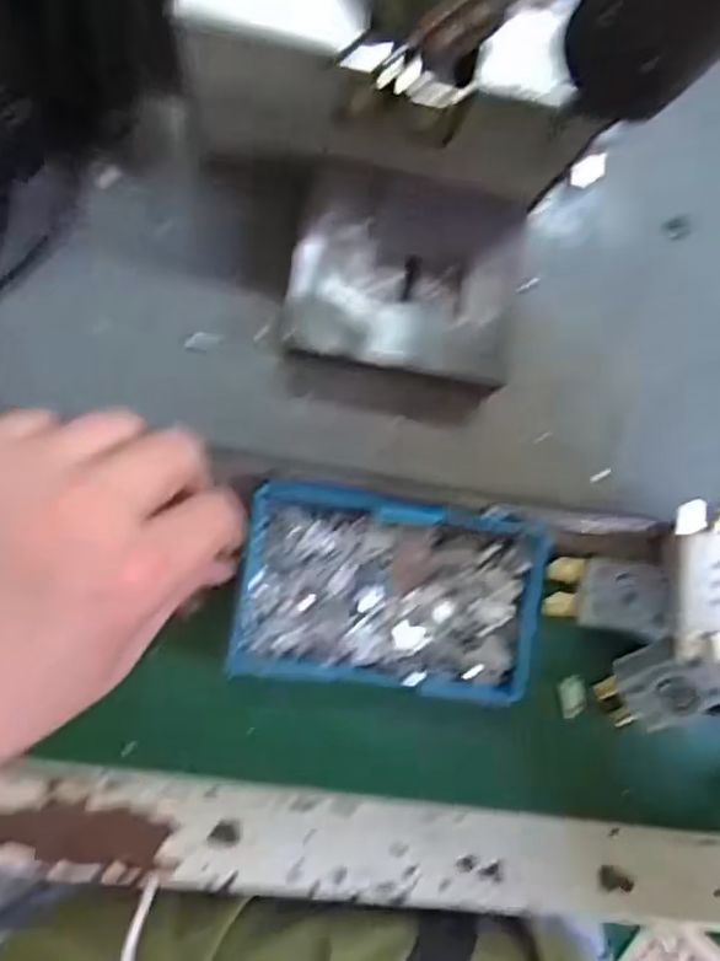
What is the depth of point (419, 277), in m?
0.254
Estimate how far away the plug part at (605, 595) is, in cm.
31.0
